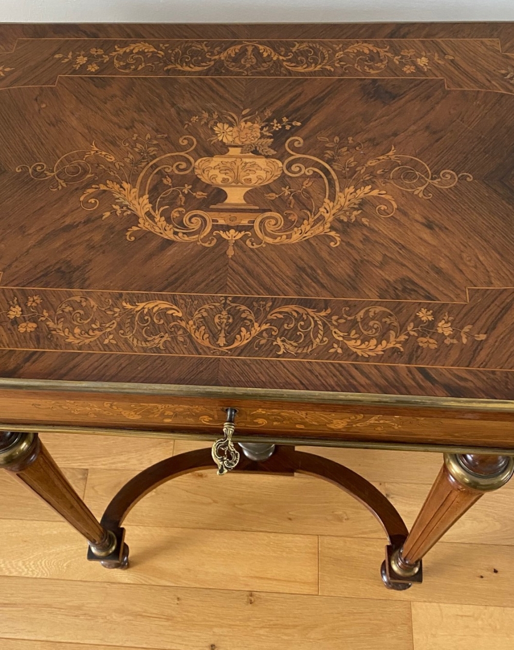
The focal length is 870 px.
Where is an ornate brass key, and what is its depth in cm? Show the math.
Position in the image: (226, 446)
Endpoints: (223, 474), (231, 408)
Span in the image = sqrt((231 - 223)^2 + (474 - 408)^2) = 66 px
Actual span: about 7.0 cm
Distance from the camera = focal length * actual span / span in the image = 870 * 7.0 / 66 = 92.3 cm
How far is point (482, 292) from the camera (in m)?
0.918
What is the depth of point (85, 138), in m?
1.029
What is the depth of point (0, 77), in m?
1.078
